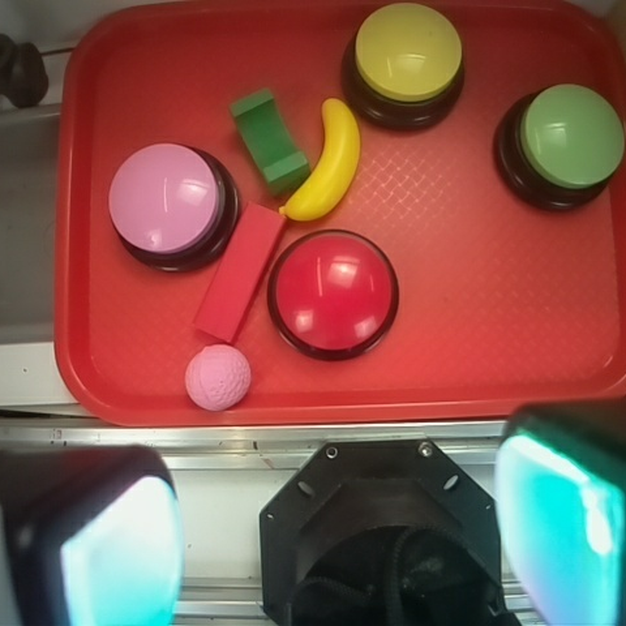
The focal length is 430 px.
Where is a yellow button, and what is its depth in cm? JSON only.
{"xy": [408, 55], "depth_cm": 26.6}
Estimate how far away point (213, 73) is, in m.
0.30
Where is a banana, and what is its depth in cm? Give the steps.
Pixel: (326, 162)
Edge pixels: (305, 221), (350, 111)
Size in pixels = √((350 - 305)² + (221 - 111)²) = 119 px
Real size ≈ 8.1 cm
Depth = focal length × real size / size in pixels = 430 × 8.1 / 119 = 29.3 cm
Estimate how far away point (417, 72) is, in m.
0.27
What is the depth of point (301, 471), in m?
0.27
